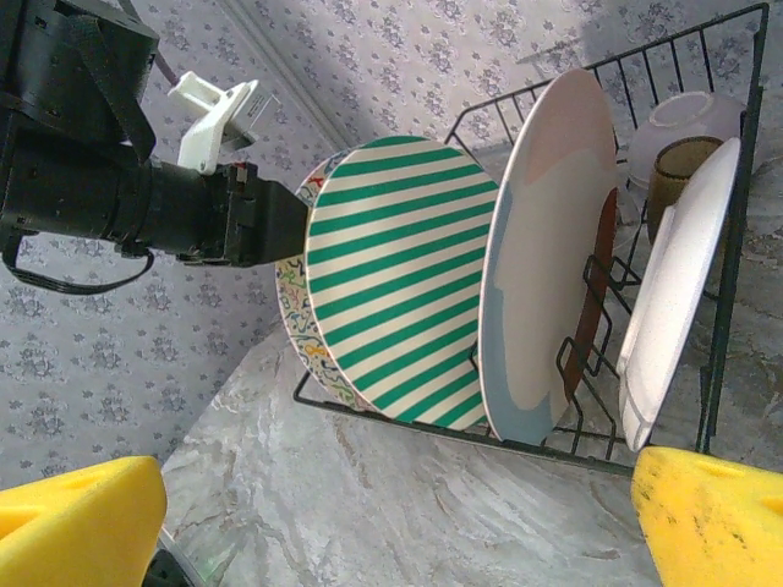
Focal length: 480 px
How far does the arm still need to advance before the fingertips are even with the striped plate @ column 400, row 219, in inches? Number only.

12.3

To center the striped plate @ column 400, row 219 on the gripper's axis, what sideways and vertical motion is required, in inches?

0.2 to the right / 1.6 down

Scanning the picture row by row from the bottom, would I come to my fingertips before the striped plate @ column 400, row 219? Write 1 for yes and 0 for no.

1

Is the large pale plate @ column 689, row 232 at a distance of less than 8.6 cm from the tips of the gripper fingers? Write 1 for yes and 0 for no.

0

